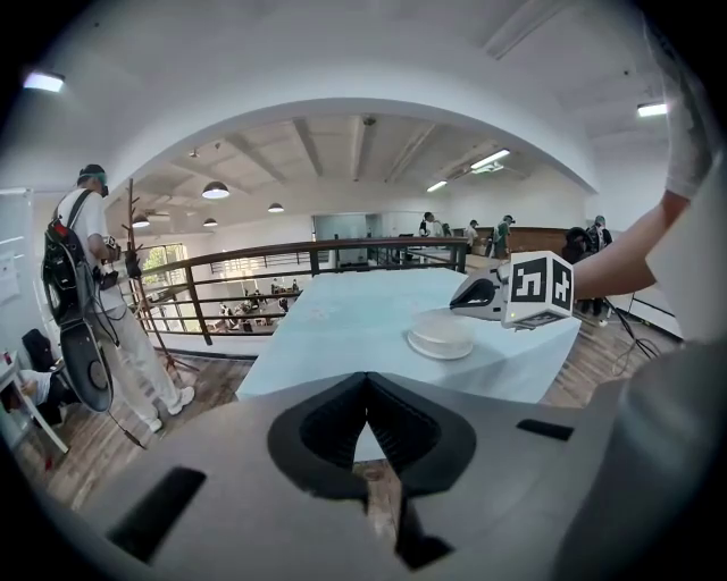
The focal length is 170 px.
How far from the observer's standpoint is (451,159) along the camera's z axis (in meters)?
4.079

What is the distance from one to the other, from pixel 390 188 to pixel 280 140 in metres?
3.963

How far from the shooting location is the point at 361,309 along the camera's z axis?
593mm

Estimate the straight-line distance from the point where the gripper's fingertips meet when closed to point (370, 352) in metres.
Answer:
0.271

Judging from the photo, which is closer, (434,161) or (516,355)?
(516,355)

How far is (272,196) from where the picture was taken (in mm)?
5361

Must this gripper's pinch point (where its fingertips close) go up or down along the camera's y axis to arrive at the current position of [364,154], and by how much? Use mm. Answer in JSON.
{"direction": "up", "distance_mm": 4111}

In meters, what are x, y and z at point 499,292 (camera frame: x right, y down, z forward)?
(0.214, 0.005, 0.229)

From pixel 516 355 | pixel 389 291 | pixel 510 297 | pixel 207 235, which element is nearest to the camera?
pixel 510 297

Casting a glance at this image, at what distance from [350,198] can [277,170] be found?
108.38 inches

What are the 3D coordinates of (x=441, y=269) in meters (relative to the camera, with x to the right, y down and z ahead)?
(0.594, -0.147, 1.236)

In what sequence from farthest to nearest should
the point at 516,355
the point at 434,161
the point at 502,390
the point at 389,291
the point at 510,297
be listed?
the point at 434,161 → the point at 389,291 → the point at 516,355 → the point at 502,390 → the point at 510,297

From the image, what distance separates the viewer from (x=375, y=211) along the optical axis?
19.137ft

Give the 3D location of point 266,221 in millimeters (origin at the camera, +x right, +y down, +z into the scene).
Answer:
(-3459, -2400, 5432)

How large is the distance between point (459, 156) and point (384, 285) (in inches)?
216.33

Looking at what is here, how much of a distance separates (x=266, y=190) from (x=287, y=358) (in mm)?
7067

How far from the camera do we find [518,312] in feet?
0.553

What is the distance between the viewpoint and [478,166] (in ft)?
10.350

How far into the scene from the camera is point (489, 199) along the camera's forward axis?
4187 millimetres

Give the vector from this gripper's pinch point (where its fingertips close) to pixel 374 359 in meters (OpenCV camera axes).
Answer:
(0.015, 0.094, 0.233)

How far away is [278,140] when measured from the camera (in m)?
3.260

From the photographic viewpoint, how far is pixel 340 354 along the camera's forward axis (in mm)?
361

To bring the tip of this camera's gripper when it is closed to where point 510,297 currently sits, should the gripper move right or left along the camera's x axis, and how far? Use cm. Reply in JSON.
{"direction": "right", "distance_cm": 18.5}

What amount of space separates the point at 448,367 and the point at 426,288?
52.1cm

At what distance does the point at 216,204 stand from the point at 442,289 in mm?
7918

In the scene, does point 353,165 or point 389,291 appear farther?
point 353,165

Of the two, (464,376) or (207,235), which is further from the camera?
(207,235)
